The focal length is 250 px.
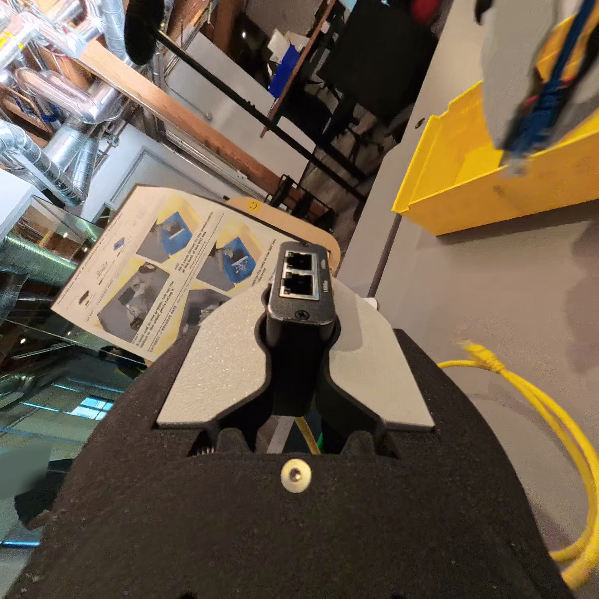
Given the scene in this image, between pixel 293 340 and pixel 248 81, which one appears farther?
pixel 248 81

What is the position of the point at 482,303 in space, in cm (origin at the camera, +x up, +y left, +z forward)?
(-0.6, -24.4, 33.6)

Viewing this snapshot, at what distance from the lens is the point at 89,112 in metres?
2.394

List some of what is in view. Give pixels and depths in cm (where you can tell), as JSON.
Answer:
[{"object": "grey tabletop", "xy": [486, 285], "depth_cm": 34.3}, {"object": "small black two-port switch", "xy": [299, 301], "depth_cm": 8.3}, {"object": "coiled yellow ethernet cord", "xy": [559, 426]}, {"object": "illustrated instruction sheet", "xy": [155, 279], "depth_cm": 41.6}, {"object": "yellow plastic bin", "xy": [470, 181], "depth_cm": 31.2}]

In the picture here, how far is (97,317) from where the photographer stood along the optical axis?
404mm

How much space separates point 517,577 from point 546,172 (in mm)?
370

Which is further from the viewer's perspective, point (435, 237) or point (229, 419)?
point (435, 237)

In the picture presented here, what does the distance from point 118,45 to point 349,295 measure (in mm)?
3994

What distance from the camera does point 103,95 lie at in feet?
8.038

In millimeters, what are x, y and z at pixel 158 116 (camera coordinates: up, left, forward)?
(1852, 1426, 2543)

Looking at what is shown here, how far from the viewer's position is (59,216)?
2.425 meters

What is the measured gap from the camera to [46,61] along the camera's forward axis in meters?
2.418

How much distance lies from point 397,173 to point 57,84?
3.557 metres

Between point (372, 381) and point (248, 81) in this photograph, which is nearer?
point (372, 381)

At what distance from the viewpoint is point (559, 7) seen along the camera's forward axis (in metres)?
0.497

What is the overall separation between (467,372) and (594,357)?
0.356ft

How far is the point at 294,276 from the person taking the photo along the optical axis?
0.094 m

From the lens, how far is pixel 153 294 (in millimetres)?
409
